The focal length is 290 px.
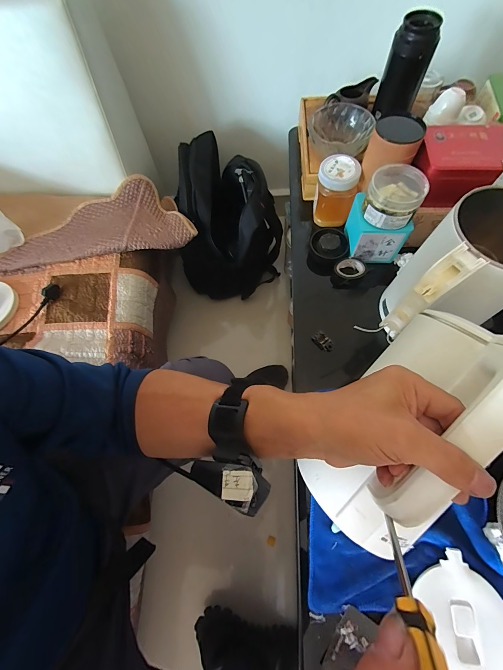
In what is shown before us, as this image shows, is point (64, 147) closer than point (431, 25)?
No

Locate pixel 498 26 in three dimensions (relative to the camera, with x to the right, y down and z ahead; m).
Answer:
(0.578, -0.724, 0.681)

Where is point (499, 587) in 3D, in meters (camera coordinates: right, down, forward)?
(0.299, 0.304, 0.350)

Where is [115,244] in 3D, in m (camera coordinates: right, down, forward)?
(-0.304, -0.203, 0.651)

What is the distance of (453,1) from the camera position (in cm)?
65.5

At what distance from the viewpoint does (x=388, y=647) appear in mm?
122

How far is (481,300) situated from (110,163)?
0.78 metres

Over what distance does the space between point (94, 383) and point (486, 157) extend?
596 millimetres

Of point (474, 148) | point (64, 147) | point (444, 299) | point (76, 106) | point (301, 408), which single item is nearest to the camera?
point (301, 408)

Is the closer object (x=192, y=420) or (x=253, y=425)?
(x=253, y=425)

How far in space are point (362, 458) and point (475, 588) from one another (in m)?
0.30

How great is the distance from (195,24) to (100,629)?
116.6 centimetres

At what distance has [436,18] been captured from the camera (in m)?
0.45

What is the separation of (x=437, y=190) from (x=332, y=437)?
1.454 feet

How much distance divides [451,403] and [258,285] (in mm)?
834

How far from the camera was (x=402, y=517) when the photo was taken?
0.708 feet

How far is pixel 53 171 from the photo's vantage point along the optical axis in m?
0.68

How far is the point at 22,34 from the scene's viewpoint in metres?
0.47

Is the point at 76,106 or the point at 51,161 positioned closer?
the point at 76,106

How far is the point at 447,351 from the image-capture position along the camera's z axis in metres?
0.26

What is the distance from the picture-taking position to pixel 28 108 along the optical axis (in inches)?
22.49

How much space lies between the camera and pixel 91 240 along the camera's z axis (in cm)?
65.1

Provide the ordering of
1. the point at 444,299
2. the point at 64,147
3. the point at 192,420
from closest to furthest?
the point at 192,420
the point at 444,299
the point at 64,147
